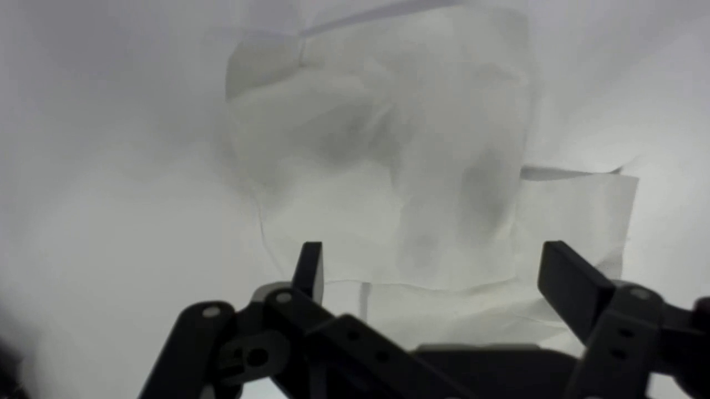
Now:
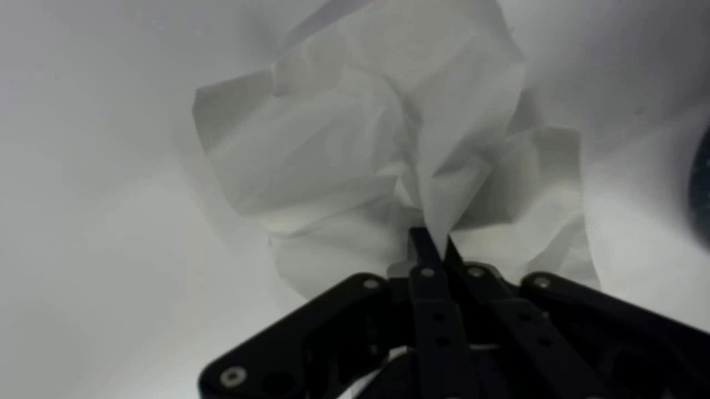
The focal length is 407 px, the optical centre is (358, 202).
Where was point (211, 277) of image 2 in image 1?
[358, 190]
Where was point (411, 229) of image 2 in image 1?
moved
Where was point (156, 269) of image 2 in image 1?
[301, 194]
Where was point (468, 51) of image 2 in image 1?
out of view
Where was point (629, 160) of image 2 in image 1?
out of view
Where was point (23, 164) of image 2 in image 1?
[160, 110]
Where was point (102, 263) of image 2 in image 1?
[246, 201]
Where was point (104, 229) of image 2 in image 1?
[246, 163]
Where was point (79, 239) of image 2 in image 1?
[220, 179]
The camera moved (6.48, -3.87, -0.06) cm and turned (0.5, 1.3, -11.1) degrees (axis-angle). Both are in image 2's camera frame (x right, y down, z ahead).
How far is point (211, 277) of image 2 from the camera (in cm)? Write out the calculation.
In image 1: (358, 190)
Lens distortion: small
With the camera's turn undone = (358, 190) rotated by (-0.5, -1.3, 11.1) degrees = (351, 193)
Parallax in x = 351 - 211 = 140 px
Pixels from centre = 351 - 358 = -7 px
Depth = (focal length · move right - pixels from centre · move ahead) / parallax = (407 · 6.48 - (-7) · (-0.06)) / 140 = (2637.36 - 0.42) / 140 = 2636.94 / 140 = 18.8 cm
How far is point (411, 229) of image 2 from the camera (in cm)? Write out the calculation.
In image 1: it moved, so can't triangulate
Depth by eye ≈ 16.3 cm
